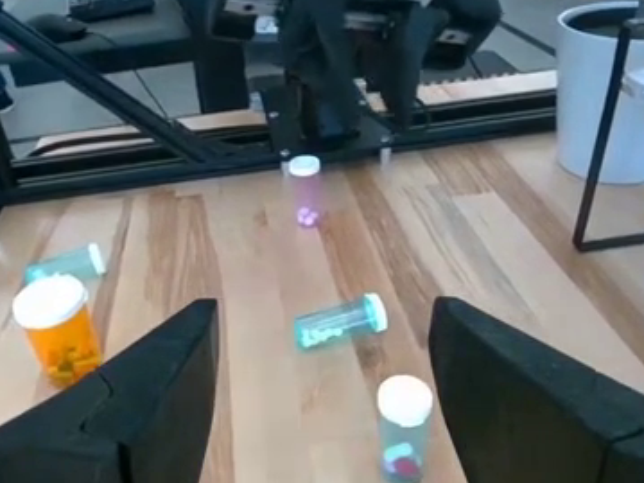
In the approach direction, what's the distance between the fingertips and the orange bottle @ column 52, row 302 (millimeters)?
about 235 mm
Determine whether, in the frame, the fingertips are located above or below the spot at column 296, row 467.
above
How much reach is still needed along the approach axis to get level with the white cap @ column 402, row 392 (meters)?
about 0.148 m
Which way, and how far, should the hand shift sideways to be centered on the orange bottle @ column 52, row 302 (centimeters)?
left by 15.3 cm
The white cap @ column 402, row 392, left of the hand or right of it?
right
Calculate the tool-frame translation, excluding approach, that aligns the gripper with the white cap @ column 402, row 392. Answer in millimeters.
right by 55 mm; down by 126 mm
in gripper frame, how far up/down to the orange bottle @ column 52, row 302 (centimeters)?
down by 12.2 cm
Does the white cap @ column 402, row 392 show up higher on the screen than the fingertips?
no
